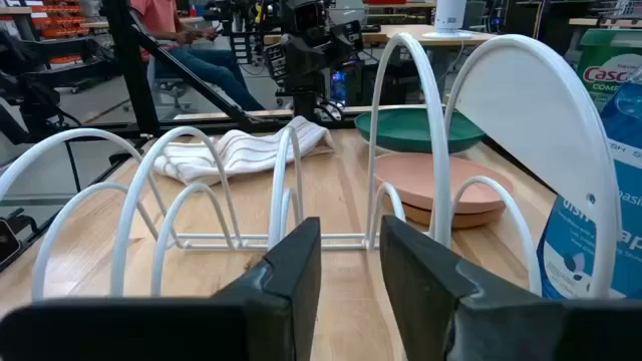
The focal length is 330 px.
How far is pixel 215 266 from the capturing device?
0.362 metres

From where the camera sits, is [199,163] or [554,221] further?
[199,163]

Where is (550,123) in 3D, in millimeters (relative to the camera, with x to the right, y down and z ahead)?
(103, -25, 146)

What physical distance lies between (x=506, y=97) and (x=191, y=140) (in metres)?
0.660

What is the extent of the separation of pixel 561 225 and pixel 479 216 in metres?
0.127

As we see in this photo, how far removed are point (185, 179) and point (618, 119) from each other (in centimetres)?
51.8

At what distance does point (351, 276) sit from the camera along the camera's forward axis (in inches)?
13.75

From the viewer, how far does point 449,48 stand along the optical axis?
216.5cm

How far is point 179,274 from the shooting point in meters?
0.352

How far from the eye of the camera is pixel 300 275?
6.9cm

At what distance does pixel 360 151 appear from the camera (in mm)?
640

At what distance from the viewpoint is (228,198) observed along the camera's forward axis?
333mm

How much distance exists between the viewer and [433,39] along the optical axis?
1995 millimetres

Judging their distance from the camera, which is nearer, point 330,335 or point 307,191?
point 330,335

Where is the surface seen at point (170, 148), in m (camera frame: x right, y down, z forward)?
(-0.273, -0.055, 0.582)

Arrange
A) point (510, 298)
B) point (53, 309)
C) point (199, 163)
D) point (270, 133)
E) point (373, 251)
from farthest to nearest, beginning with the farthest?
point (270, 133)
point (199, 163)
point (373, 251)
point (510, 298)
point (53, 309)

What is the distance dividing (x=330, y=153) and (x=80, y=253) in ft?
1.370

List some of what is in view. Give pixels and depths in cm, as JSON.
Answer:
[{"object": "white plate", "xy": [538, 150], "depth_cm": 15.9}]
